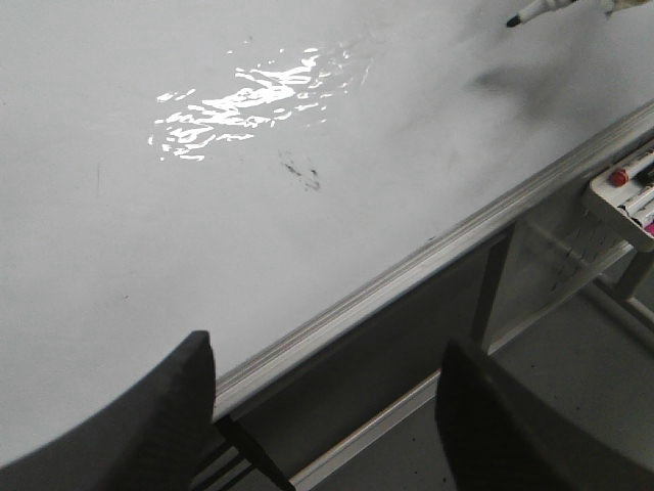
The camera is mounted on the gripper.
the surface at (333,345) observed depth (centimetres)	30.2
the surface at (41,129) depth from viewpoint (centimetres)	22.9
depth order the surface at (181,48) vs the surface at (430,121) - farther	surface at (430,121)
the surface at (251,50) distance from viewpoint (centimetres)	25.9
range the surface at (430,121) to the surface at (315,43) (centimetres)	8.4
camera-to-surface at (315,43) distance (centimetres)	27.0
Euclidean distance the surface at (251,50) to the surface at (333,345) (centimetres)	17.2
